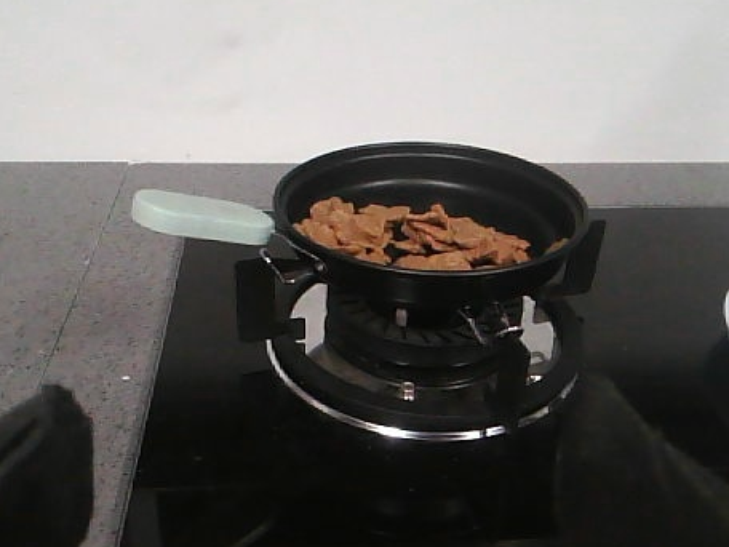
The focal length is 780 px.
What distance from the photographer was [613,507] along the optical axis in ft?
0.311

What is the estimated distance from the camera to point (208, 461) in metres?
0.366

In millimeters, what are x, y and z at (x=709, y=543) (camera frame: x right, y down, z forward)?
(35, 27, 80)

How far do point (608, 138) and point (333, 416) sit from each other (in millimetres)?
435

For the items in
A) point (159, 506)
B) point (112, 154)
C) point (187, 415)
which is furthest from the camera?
point (112, 154)

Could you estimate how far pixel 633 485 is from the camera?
0.092 metres

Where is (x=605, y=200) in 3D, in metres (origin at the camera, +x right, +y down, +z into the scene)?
(0.196, -0.059, 0.647)

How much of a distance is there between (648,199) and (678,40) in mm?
135

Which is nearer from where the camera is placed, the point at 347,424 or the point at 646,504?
the point at 646,504

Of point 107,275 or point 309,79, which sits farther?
point 309,79

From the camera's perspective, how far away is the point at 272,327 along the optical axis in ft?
1.378

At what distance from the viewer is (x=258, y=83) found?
64.4cm

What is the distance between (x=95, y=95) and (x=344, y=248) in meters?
0.339

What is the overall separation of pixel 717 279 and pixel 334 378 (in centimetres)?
29.1

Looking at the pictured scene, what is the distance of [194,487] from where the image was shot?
35.2 cm

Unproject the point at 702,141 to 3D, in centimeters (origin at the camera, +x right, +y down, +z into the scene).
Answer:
(30.3, -11.8, 71.6)

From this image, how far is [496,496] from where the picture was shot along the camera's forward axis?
354mm

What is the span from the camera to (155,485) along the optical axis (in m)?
0.352

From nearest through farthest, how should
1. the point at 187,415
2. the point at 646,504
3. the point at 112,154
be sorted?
the point at 646,504
the point at 187,415
the point at 112,154

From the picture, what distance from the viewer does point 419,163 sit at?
488 mm

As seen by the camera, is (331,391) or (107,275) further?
(107,275)

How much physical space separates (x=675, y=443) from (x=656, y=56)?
395mm

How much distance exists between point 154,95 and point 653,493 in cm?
61.1
